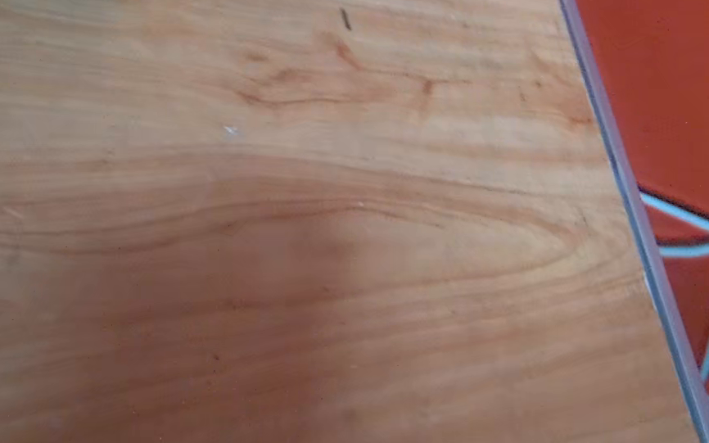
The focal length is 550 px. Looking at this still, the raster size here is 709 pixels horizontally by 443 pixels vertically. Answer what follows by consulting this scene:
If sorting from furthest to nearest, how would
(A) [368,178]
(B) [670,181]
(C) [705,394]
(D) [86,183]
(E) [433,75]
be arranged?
(B) [670,181]
(C) [705,394]
(E) [433,75]
(A) [368,178]
(D) [86,183]

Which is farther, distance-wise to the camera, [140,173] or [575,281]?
[575,281]

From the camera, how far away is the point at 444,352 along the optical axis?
194 mm

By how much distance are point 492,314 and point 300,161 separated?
0.088 m

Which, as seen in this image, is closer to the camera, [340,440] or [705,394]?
[340,440]

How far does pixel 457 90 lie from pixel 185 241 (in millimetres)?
133

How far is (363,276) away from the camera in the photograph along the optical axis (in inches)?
7.31

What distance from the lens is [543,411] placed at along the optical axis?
20.9 centimetres

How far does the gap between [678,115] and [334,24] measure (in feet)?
0.757

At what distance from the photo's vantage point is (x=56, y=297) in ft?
0.451

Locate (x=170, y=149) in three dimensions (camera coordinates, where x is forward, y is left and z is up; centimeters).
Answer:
(16.3, 5.7, 2.1)

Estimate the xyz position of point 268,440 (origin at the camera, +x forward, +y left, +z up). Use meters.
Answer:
(0.155, 0.024, -0.056)

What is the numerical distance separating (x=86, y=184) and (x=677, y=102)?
12.76 inches

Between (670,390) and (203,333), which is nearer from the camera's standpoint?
(203,333)

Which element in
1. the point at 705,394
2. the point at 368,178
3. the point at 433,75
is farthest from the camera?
the point at 705,394

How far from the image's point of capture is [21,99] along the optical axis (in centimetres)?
14.5

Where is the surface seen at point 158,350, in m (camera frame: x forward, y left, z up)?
(0.147, 0.053, -0.032)

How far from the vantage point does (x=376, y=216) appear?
0.195 meters

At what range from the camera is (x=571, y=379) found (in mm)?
220

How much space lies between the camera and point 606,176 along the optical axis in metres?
0.268

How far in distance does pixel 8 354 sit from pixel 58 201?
0.038 m

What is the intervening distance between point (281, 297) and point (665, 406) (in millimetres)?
173

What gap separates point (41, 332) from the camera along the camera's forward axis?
5.27 inches
